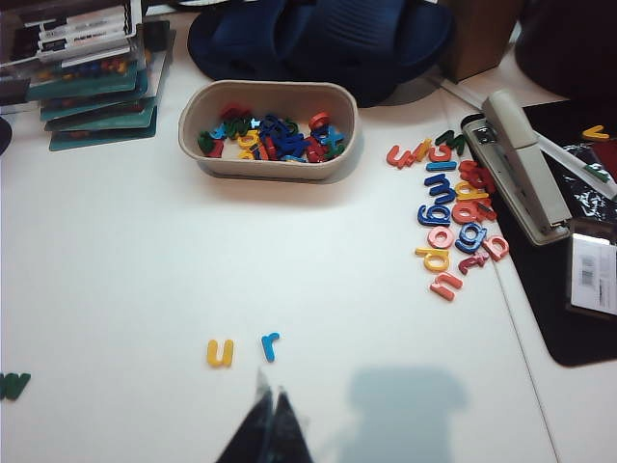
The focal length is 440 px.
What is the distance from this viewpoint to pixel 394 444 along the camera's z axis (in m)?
0.356

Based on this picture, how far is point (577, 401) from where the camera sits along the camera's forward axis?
1.186 feet

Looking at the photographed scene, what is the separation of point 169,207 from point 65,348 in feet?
0.554

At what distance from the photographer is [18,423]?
1.254ft

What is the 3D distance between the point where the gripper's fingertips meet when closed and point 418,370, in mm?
315

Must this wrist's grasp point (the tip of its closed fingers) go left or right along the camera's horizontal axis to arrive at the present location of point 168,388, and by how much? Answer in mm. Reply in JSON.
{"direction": "left", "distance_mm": 120}

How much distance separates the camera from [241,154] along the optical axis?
0.498 meters

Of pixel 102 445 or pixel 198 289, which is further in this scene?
pixel 198 289

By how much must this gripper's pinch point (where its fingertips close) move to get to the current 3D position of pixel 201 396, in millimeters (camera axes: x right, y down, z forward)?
(-89, 108, 288)

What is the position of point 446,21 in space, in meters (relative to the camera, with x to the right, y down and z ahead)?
(0.143, -0.224, 0.473)

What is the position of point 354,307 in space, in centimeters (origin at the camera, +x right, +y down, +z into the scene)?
(3.8, 7.3, 41.3)

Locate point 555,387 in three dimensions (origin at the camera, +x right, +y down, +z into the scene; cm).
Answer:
(20.2, 13.1, 36.8)

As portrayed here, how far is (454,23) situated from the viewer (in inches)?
18.83

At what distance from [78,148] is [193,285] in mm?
244

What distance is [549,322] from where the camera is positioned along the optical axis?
0.393 m

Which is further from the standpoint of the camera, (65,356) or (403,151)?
(403,151)

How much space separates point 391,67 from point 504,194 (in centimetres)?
17.7

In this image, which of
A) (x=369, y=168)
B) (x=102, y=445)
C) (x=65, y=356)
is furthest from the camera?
(x=369, y=168)

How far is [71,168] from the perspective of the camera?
0.516 metres

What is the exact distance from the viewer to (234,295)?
1.400 ft

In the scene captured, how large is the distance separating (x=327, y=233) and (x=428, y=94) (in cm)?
22.5

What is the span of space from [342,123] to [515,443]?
0.345 m

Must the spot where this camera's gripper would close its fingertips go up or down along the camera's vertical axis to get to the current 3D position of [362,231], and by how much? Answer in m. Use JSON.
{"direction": "up", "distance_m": 0.036}

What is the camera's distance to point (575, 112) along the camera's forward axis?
50.0 cm

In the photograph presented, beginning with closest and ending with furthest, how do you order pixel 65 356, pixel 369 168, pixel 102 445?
pixel 102 445, pixel 65 356, pixel 369 168

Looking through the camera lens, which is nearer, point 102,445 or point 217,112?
point 102,445

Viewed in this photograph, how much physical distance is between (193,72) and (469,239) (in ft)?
1.331
